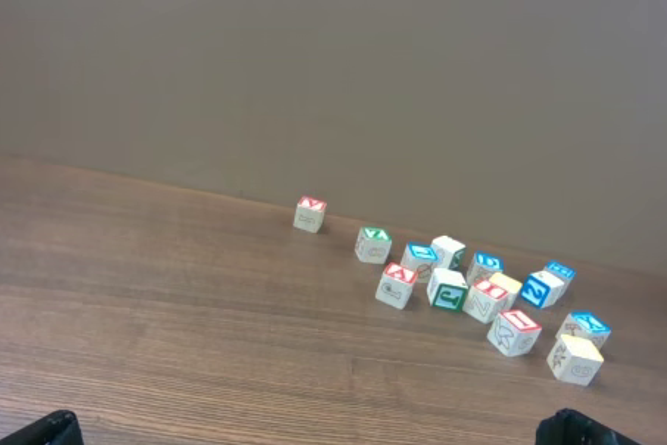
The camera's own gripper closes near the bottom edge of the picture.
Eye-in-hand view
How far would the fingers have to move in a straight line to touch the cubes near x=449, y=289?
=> about 39.9 centimeters
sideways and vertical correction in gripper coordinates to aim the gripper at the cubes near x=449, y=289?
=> right by 12.7 centimeters, then down by 15.7 centimeters
